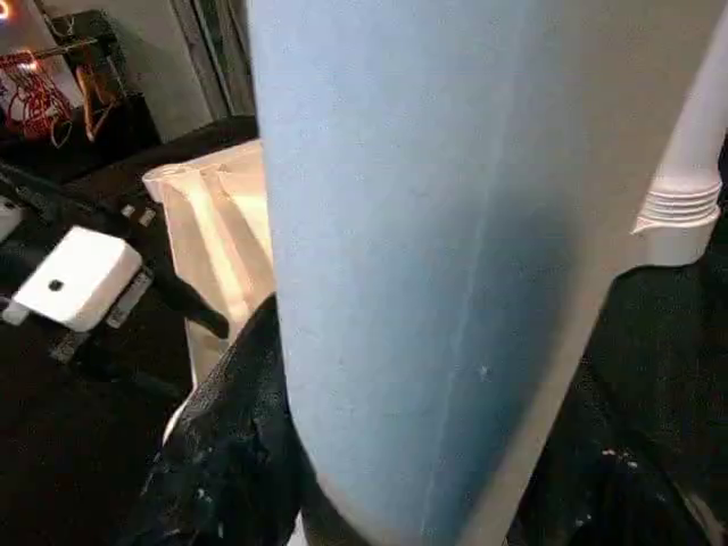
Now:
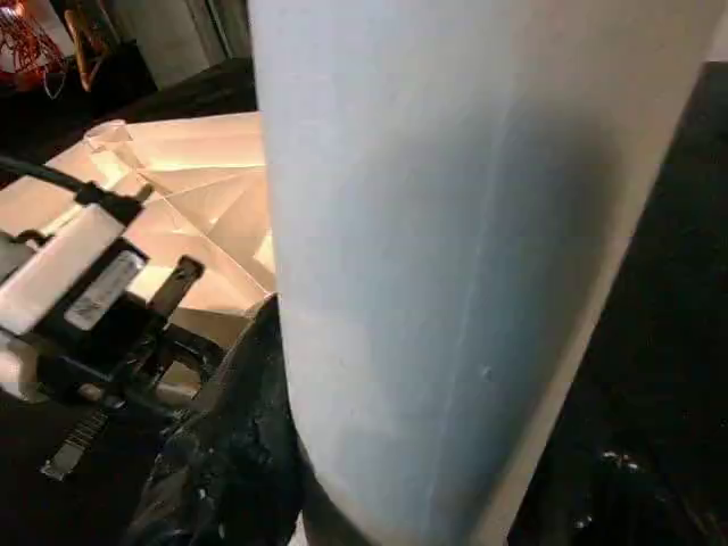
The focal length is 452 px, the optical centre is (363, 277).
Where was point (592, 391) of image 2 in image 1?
on the gripper
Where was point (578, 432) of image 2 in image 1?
on the gripper
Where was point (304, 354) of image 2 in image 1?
on the gripper
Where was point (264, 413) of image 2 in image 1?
on the gripper
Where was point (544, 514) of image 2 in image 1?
on the gripper
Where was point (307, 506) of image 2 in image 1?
on the gripper
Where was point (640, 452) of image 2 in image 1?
on the gripper
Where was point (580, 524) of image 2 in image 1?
on the gripper
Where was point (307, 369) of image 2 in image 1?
on the gripper
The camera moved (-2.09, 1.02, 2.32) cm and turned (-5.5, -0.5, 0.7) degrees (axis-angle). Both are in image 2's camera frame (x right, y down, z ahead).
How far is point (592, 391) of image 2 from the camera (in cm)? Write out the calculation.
Same point in image 1: it moves with the camera, so can't triangulate
Depth ≈ 7.2 cm
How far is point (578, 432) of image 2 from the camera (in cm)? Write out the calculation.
Same point in image 1: it moves with the camera, so can't triangulate
Depth ≈ 6.8 cm
